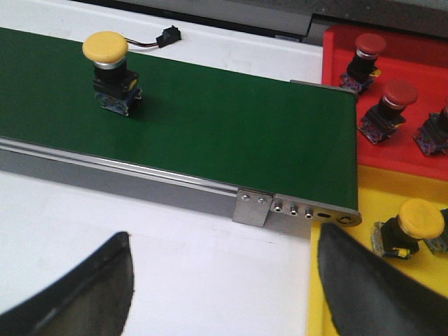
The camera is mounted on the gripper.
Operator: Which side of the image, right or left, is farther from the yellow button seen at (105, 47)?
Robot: right
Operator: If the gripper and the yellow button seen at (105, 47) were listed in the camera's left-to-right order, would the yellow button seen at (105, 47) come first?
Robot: yes
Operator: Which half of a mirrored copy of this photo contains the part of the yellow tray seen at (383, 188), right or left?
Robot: left
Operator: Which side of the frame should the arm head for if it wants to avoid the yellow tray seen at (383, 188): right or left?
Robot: left
